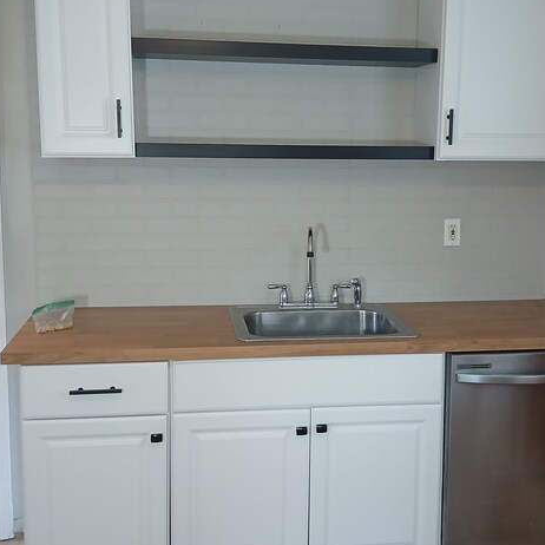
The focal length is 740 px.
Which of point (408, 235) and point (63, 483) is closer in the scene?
point (63, 483)

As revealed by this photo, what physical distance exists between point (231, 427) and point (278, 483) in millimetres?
249

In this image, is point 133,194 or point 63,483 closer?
point 63,483

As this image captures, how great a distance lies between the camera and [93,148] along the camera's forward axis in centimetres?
252

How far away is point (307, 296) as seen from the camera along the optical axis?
2.86m

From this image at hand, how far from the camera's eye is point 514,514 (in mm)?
2546

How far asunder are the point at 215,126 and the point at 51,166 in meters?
0.63

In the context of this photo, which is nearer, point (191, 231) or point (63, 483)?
point (63, 483)

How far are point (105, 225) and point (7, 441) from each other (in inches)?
36.1

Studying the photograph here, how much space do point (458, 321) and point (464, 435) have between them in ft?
1.40

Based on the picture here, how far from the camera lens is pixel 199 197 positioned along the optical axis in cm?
287

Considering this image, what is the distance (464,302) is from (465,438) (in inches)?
27.4

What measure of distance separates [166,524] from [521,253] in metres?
1.75

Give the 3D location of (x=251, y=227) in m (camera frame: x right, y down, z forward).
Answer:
(-0.08, -0.18, 2.90)

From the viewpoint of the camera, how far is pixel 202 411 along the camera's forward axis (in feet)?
7.86

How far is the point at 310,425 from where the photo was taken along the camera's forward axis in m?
2.43

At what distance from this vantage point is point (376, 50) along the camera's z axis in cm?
259

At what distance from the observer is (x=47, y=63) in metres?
2.45

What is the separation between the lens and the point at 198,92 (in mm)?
2796

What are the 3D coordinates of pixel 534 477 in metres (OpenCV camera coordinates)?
(0.91, 0.71, 2.53)

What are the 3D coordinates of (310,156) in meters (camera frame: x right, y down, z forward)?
(0.14, -0.41, 2.62)
